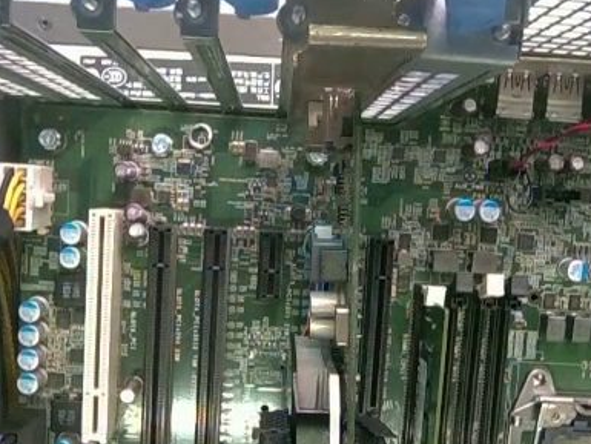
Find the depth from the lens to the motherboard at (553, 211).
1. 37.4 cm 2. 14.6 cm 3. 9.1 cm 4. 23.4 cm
4. 23.4 cm
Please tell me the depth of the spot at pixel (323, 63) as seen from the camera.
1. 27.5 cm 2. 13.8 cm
2. 13.8 cm
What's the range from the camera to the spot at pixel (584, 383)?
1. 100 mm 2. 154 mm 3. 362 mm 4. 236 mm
4. 236 mm
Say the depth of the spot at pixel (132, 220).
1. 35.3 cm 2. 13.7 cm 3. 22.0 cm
3. 22.0 cm
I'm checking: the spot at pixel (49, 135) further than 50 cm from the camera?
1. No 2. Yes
1. No
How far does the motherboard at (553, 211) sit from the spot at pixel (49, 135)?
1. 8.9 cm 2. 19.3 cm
2. 19.3 cm
